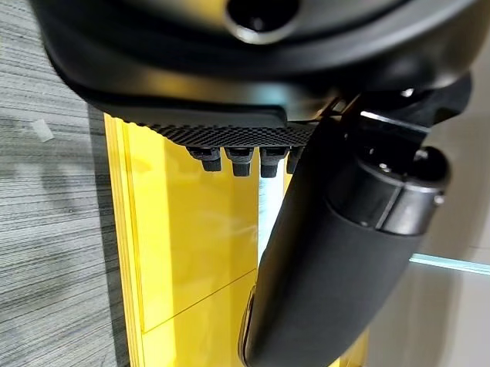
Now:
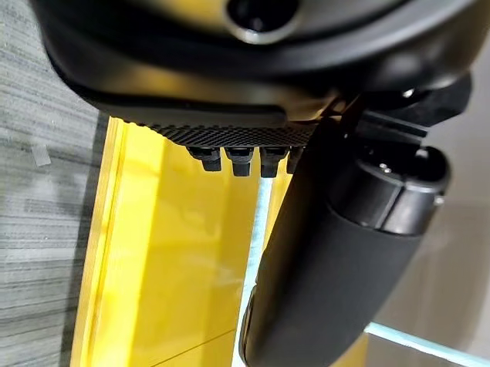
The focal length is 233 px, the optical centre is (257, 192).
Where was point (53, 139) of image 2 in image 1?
[49, 111]
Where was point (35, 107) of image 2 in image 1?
[22, 80]
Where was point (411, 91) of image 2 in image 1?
on the gripper
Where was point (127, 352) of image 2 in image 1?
[171, 296]
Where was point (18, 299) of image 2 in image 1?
[61, 268]
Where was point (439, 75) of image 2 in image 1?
on the gripper
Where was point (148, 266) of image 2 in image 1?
[173, 222]
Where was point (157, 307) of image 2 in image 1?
[189, 256]
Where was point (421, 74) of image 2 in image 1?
on the gripper
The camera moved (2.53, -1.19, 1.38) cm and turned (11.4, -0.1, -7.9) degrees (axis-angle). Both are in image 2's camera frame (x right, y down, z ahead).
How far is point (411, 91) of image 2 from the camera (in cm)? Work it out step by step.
Match in image 1: it moves with the camera, so can't triangulate
Depth by eye ≈ 5.4 cm
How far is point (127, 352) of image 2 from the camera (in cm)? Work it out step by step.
Match in image 1: (171, 296)
Lens distortion: small
Corrected for the turn = (171, 296) rotated by (-11.4, 0.1, 7.9) degrees = (143, 343)
Parallax in x = 143 − 127 = 16 px
Pixels from centre = 143 − 257 = -114 px
Depth = (focal length × move right − pixels from centre × move ahead) / parallax = (233 × 2.53 − (-114) × 1.38) / 16 = (589.49 − (-157.32)) / 16 = 746.81 / 16 = 46.7 cm
